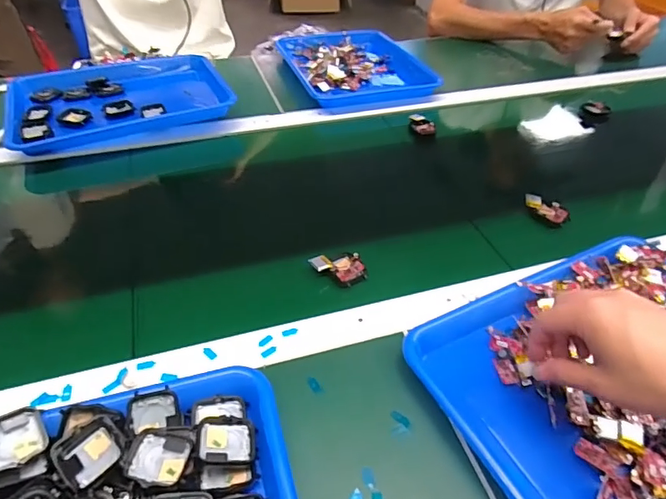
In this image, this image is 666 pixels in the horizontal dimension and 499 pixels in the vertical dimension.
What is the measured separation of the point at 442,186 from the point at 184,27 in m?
0.854

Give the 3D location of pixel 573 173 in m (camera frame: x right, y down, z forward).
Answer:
(0.705, -0.224, 1.372)

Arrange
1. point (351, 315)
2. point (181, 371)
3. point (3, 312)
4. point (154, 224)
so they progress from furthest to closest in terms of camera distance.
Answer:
point (154, 224), point (3, 312), point (351, 315), point (181, 371)

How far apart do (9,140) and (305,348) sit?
0.508 m

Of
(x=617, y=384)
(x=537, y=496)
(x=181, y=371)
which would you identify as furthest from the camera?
(x=181, y=371)

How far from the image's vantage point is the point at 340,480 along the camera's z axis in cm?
35.8

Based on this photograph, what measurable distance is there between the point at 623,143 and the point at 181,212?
1.313 meters

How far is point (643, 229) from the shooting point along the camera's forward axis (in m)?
1.247

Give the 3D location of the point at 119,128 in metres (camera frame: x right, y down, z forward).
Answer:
(-0.313, -0.177, 0.687)

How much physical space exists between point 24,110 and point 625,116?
1.319 m

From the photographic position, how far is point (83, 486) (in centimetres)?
31.5

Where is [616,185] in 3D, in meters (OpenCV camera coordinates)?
(0.776, -0.175, 1.283)

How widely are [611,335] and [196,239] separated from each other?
143.9 cm

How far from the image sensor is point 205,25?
1.081 metres

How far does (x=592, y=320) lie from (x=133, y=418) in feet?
1.125

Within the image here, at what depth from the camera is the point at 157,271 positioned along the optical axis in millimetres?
1563

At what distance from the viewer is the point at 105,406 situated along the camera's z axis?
354mm

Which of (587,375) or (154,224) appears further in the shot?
(154,224)

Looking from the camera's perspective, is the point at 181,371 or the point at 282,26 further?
the point at 282,26

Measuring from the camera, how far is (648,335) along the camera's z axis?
0.299 metres

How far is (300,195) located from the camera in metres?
1.513

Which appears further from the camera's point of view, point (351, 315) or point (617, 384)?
point (351, 315)

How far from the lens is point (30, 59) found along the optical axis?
3.779ft
